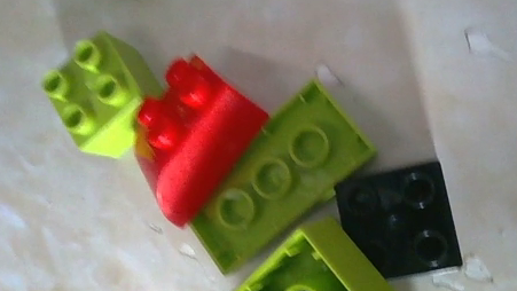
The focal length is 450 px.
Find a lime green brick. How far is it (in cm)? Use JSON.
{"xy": [98, 92], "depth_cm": 15.1}
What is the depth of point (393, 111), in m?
0.151
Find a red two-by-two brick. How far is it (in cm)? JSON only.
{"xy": [197, 130], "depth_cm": 13.5}
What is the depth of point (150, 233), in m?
0.170
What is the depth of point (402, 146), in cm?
14.9
